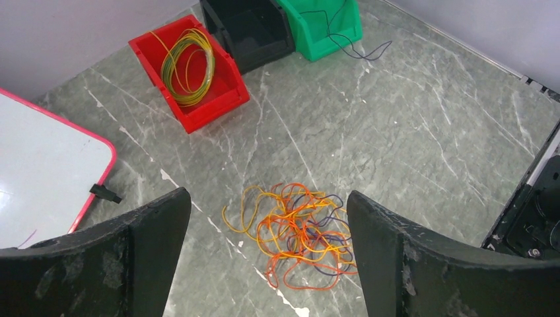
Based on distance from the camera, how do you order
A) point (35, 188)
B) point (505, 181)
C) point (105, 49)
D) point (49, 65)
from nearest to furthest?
point (35, 188)
point (505, 181)
point (49, 65)
point (105, 49)

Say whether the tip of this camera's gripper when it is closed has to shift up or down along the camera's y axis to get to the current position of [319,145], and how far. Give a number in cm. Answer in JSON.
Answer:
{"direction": "up", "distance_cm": 4.2}

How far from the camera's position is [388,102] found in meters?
0.521

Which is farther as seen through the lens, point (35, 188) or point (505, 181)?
point (505, 181)

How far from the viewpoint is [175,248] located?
5.04 inches

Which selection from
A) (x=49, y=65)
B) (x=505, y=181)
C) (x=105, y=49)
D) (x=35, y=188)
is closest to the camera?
(x=35, y=188)

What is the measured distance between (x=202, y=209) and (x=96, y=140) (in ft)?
0.582

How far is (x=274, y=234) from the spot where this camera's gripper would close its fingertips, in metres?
0.280

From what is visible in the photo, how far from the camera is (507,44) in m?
0.582

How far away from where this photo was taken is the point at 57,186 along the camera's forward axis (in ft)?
1.213

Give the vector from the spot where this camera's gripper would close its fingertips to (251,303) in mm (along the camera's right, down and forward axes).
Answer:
(-31, 172, 226)

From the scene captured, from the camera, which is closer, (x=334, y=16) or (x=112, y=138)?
(x=112, y=138)

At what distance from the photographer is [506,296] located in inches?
1.94

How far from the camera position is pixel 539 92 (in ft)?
1.855

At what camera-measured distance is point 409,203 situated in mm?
439

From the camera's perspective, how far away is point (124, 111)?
500mm

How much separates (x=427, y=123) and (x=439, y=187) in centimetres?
12.2

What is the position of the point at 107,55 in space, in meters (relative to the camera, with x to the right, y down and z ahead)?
(-0.337, -0.207, 0.555)

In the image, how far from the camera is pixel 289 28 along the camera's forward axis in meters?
0.512

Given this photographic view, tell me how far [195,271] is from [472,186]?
0.445m

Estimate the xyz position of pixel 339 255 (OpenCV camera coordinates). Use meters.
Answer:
(0.086, 0.135, 0.403)

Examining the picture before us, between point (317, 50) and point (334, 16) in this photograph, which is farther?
point (334, 16)

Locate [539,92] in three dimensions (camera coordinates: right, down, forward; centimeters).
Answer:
(49.9, -12.9, 54.0)

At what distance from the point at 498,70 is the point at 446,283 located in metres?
0.673

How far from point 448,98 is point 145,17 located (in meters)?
0.607

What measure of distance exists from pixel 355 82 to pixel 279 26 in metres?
0.178

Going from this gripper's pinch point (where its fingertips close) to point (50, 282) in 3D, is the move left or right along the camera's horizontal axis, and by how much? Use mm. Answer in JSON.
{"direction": "left", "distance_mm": 41}
